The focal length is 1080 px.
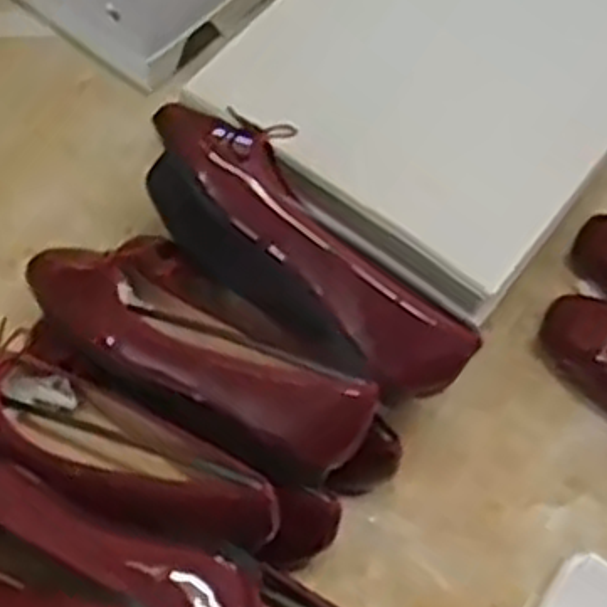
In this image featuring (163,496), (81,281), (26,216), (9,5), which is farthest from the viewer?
(9,5)

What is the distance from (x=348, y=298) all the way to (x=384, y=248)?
3.12 inches

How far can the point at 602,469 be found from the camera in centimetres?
75.4

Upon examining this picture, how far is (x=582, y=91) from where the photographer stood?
3.602 ft

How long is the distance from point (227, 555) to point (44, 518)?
0.11 meters

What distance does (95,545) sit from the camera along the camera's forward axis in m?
0.61

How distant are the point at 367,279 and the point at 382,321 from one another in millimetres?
27

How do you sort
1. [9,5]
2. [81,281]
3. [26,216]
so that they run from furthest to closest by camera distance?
[9,5] > [26,216] > [81,281]

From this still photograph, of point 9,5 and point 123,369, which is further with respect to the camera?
point 9,5

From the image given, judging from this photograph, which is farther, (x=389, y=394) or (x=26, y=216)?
(x=26, y=216)

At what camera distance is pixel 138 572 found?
61.2cm

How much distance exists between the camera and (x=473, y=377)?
2.518ft

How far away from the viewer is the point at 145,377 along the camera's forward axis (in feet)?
2.21

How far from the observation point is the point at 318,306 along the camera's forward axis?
2.217 feet

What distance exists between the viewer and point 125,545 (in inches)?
24.34

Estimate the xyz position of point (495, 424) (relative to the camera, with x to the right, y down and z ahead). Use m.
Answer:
(0.130, 0.081, 0.753)

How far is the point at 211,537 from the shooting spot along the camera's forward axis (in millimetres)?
626

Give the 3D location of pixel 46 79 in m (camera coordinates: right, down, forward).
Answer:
(-0.215, -0.186, 0.877)

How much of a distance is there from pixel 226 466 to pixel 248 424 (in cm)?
4.7

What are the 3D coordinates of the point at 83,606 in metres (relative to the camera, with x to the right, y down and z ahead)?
(-0.122, 0.166, 0.603)

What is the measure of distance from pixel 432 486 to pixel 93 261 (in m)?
0.27

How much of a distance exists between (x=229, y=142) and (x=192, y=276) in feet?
0.38

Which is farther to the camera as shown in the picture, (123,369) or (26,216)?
(26,216)
